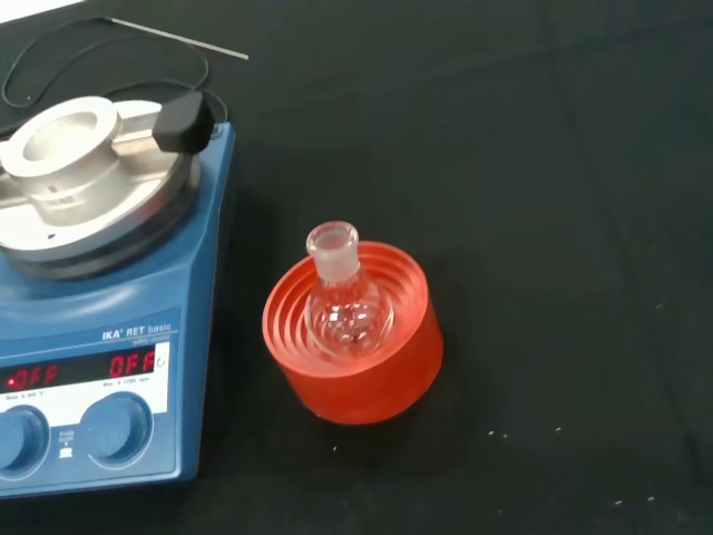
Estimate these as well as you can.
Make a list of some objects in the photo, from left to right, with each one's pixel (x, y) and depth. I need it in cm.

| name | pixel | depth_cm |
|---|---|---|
| silver metal heating block | [87, 185] | 41.4 |
| blue hotplate stirrer | [113, 230] | 40.2 |
| clear glass flask | [348, 313] | 36.1 |
| red flask stand | [381, 385] | 35.0 |

